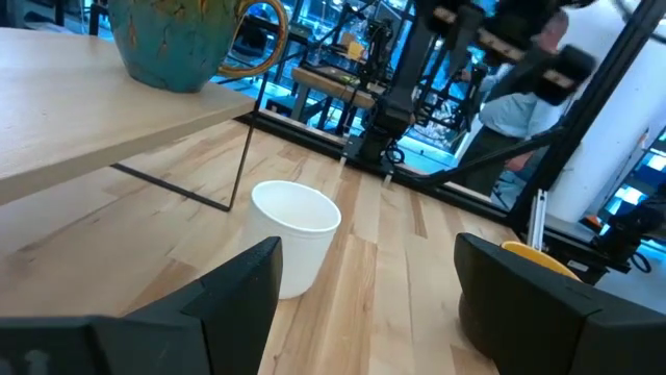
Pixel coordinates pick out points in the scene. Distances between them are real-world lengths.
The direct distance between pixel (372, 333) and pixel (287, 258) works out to 12.0 cm.
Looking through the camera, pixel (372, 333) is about 33.3 cm away.
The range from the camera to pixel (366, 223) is 54.6 cm.
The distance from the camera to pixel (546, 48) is 36.4 cm.
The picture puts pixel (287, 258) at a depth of 29.5 cm.
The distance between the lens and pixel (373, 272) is 42.8 cm.
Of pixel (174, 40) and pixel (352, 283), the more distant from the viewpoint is pixel (352, 283).
